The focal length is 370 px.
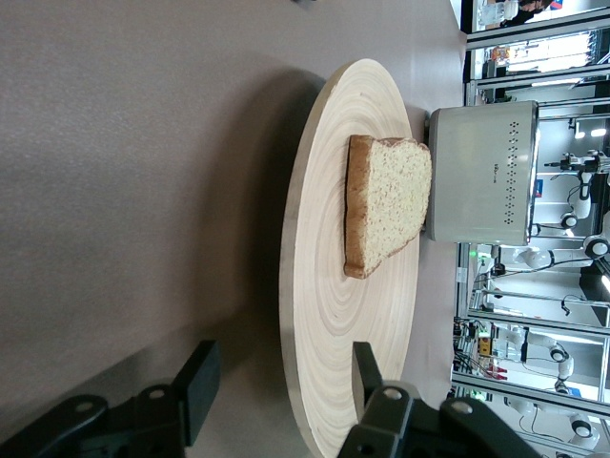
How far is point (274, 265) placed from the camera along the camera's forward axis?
240mm

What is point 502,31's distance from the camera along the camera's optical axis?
1.088 metres

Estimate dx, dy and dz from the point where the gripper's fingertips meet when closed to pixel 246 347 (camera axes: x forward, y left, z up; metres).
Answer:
(0.051, 0.026, -0.005)

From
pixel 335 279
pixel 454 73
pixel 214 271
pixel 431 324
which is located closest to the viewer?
pixel 214 271

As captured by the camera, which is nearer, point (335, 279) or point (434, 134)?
point (335, 279)

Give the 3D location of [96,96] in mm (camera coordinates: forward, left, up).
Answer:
(129, 74, 48)

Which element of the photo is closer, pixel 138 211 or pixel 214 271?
pixel 138 211

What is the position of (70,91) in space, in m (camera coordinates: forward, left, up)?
(0.121, 0.079, 0.047)

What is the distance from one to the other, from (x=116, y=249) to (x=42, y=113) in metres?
0.051

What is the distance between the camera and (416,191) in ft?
1.225

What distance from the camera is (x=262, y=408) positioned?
23.3 centimetres

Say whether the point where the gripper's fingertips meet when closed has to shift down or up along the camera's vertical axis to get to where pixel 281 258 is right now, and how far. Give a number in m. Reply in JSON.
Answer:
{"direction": "up", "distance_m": 0.051}

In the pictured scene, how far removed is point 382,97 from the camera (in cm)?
30.6

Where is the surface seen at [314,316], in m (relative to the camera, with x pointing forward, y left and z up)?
(0.257, -0.004, -0.058)

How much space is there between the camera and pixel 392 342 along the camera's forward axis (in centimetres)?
38.9

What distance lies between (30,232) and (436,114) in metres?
0.670

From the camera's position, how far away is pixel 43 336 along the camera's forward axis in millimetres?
117

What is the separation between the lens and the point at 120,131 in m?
0.138

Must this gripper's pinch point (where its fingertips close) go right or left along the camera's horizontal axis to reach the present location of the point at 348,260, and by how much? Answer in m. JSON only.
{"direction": "right", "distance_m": 0.044}

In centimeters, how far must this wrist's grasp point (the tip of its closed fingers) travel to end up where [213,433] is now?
6.5

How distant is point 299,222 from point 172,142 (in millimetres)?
66

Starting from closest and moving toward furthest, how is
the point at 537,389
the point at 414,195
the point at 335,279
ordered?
the point at 335,279, the point at 414,195, the point at 537,389

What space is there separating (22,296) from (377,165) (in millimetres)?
245

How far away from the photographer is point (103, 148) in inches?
5.20

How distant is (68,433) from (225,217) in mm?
118

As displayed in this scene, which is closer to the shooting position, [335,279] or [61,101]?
[61,101]

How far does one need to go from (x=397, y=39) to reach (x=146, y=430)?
0.519 metres
